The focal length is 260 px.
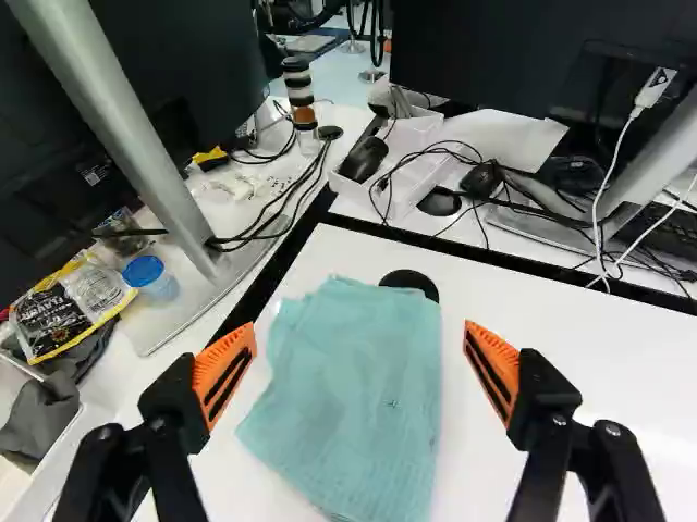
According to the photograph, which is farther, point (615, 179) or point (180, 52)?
point (615, 179)

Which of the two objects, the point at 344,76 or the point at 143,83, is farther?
the point at 344,76

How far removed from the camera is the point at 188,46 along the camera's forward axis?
0.333 meters

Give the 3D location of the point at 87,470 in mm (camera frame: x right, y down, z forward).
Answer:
(-93, 69, 85)

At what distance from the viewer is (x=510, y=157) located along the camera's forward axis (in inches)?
19.20

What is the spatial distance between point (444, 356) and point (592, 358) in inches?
7.18

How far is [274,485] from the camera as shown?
238 millimetres

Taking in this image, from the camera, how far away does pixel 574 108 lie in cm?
37.0

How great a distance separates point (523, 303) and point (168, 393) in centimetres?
39.2

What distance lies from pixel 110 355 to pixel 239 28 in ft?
1.765

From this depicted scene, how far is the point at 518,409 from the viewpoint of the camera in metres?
0.114

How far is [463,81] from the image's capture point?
0.396 metres

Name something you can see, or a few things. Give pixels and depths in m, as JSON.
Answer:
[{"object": "green towel", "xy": [361, 393], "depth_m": 0.275}]

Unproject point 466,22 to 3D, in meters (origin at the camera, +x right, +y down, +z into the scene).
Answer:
(0.146, -0.334, 0.341)

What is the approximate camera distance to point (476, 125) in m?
0.500

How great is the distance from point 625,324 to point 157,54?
2.204 feet

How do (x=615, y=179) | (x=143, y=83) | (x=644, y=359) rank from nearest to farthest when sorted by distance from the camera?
1. (x=143, y=83)
2. (x=644, y=359)
3. (x=615, y=179)

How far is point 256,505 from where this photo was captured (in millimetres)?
229
